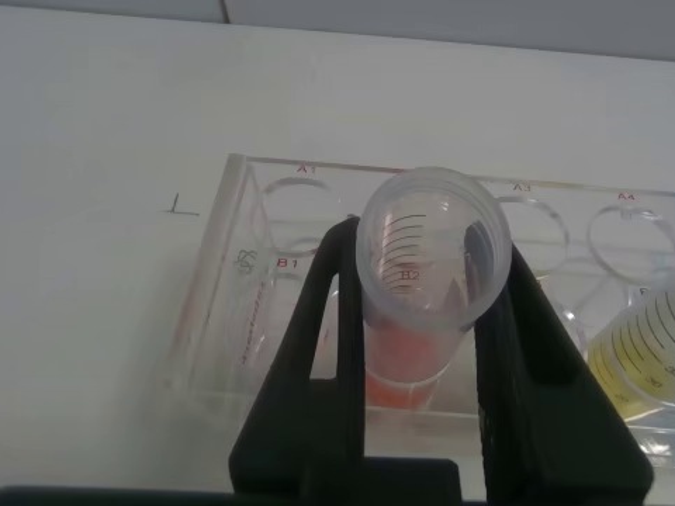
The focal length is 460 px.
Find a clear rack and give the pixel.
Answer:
[243, 287]

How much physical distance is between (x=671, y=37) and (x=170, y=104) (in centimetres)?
31.9

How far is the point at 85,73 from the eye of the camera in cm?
28.6

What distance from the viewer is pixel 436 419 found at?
0.577ft

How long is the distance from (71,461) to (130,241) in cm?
9.6

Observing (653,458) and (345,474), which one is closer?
(345,474)

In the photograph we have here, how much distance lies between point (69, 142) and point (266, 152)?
106mm

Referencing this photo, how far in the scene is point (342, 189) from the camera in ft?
0.720

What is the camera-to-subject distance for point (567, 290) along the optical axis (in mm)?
189

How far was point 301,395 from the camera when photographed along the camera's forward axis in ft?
0.258

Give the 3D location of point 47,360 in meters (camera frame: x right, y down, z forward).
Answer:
(-0.118, 0.044, 0.196)

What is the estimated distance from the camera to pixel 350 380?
0.268 ft

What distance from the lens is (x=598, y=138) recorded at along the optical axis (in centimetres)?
25.3

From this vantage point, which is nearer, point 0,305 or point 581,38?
point 0,305

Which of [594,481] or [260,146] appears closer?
[594,481]

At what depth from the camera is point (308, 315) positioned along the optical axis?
95 mm

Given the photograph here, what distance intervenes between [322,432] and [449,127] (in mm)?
223

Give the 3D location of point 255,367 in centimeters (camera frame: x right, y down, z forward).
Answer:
(-3.3, 4.7, 18.9)
